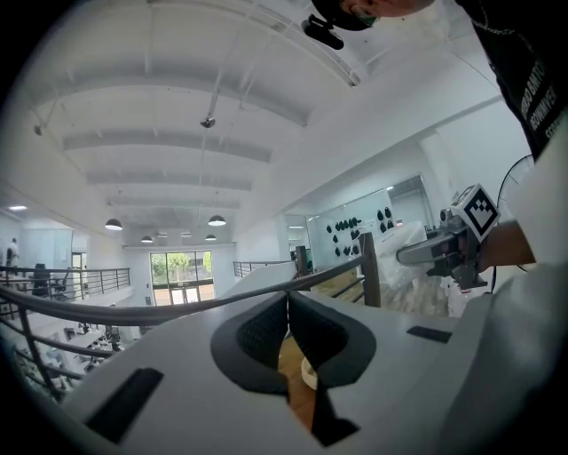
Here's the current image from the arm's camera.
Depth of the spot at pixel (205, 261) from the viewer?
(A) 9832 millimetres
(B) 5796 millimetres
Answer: (B) 5796 millimetres
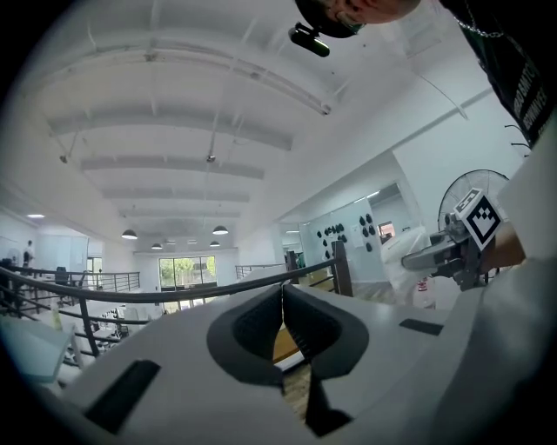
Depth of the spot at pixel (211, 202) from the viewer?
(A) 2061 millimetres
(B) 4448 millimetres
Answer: (B) 4448 millimetres
